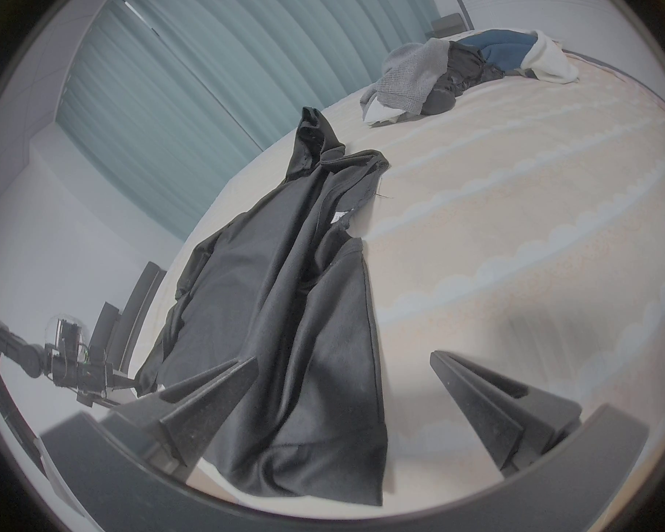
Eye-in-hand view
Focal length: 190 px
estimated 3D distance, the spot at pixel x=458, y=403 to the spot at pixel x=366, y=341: 6.0cm
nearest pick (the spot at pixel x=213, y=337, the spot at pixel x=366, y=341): the spot at pixel x=366, y=341
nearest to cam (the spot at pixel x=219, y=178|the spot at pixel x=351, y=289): the spot at pixel x=351, y=289
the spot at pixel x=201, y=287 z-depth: 32.5cm
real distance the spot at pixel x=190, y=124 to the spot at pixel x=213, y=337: 181.8cm
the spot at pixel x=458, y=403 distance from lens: 5.9cm
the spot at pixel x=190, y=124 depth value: 108.5cm
